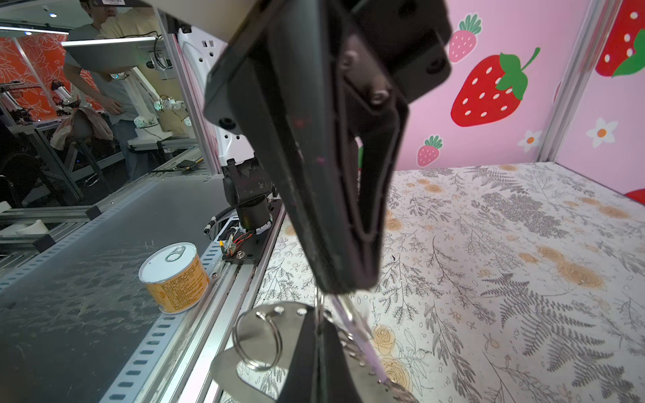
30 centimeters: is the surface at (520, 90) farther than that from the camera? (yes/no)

yes

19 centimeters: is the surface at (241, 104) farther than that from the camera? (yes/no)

no

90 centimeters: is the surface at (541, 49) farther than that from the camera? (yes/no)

no

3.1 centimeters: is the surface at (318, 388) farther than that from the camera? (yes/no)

yes

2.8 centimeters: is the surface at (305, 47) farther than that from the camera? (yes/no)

yes

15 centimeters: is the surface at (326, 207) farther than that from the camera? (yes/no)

no

